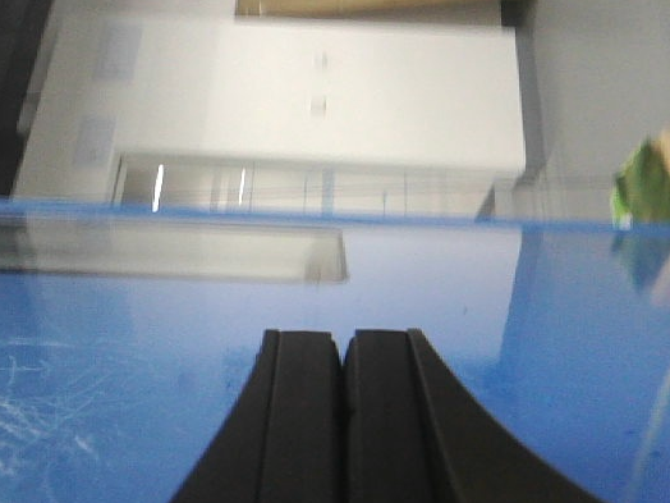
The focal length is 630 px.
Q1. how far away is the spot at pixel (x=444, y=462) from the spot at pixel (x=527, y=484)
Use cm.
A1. 1.0 cm.

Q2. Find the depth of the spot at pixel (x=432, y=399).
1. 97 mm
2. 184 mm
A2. 1.

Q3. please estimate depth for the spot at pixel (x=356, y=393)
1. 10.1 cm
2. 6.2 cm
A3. 1.

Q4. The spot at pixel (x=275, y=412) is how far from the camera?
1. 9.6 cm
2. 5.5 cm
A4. 1.

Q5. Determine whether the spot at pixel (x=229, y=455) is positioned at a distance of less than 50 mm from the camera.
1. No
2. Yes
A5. 1.

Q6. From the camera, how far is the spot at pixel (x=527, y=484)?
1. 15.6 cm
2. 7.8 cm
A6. 2.

